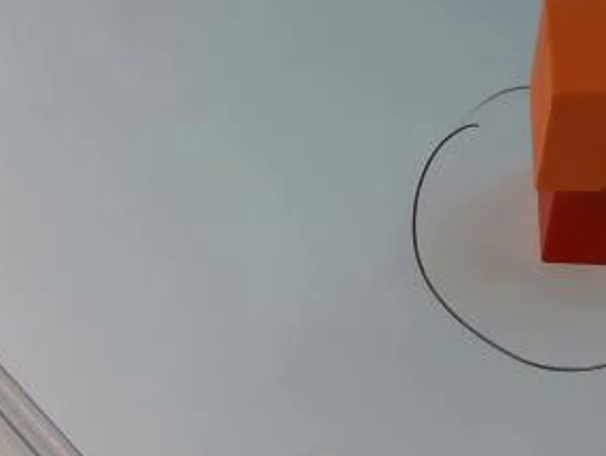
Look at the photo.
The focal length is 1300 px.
the depth at the point at x=1, y=194?
about 51.2 centimeters
Is it the point at x=503, y=107 or the point at x=251, y=440 that's closer to the camera?
the point at x=251, y=440
What's the distance from my viewpoint to the point at x=496, y=308?
about 46.3 centimeters
Depth-wise, the point at x=418, y=338 or the point at x=259, y=58: which comes first?
the point at x=418, y=338
